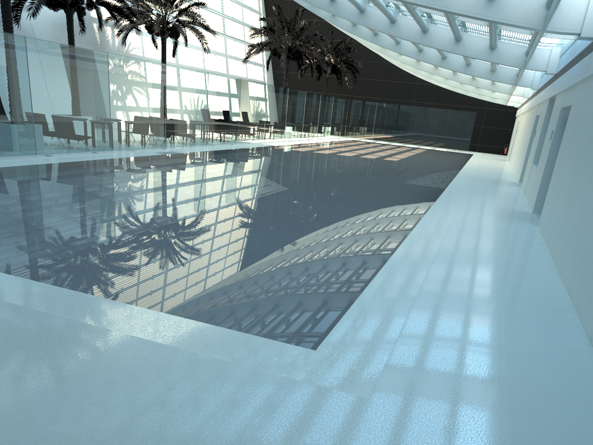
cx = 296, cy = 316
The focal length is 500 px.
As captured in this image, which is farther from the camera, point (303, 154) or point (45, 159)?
point (303, 154)

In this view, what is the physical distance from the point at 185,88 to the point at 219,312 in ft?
52.6

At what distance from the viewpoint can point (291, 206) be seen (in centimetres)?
975

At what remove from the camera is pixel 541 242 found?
8629 mm

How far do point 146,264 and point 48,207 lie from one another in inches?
126

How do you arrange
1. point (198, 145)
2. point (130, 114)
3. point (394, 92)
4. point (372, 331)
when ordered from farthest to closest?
point (394, 92) → point (198, 145) → point (130, 114) → point (372, 331)

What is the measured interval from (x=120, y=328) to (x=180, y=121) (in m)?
16.1

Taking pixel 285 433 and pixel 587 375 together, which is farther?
pixel 587 375

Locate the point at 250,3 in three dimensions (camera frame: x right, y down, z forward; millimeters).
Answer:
(-3334, -22679, 36565)

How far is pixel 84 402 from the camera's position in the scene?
9.76ft

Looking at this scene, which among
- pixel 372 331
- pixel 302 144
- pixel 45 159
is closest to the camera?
pixel 372 331

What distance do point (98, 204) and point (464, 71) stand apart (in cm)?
1663

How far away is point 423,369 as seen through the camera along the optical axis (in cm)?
379

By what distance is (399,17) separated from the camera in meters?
14.3

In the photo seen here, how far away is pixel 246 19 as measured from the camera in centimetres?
3607

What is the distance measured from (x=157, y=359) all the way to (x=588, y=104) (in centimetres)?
757

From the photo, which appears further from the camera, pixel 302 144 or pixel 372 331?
pixel 302 144

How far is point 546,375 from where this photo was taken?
3900 mm

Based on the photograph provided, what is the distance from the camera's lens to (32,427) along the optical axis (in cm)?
271

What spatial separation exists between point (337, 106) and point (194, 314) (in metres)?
34.4

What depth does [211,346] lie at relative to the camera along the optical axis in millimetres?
3855

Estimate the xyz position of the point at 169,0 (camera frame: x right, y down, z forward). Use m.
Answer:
(-5.63, -14.04, 22.48)

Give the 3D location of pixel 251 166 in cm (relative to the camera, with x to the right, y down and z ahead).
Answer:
(-139, -459, 1540)
